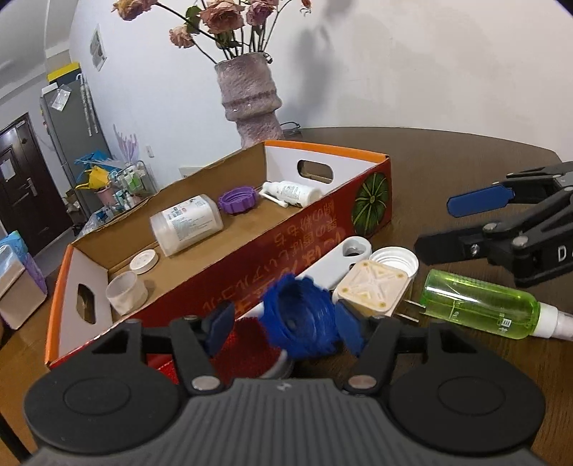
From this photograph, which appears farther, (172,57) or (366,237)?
(172,57)

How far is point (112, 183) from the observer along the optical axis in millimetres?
1725

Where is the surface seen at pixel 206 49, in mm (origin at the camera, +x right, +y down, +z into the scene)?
(-306, -723, 799)

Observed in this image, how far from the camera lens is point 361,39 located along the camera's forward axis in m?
0.485

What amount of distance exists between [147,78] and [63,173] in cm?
329.8

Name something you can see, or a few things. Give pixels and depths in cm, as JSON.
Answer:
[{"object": "cardboard box", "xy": [251, 251], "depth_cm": 16.7}, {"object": "green spray bottle", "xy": [480, 304], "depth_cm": 13.1}]

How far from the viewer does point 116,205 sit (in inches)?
78.00

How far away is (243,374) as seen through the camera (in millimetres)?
135

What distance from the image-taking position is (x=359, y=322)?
10.5 cm

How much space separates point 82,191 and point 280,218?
2.782 m

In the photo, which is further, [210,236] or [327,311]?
[210,236]

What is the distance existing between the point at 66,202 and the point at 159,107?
3436mm

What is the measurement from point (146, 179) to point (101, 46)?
119.8 cm

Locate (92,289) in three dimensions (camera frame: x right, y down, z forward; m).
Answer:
(-0.214, 0.055, 0.235)

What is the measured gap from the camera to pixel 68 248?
0.249 metres

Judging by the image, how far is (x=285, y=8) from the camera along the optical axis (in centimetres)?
52.9

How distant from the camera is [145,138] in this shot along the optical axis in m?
1.552

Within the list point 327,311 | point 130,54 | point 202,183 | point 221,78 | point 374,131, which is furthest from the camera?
point 130,54
